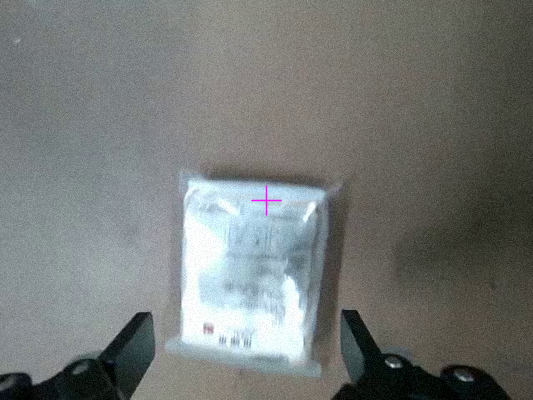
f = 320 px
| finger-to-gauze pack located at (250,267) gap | 1.0 inches |
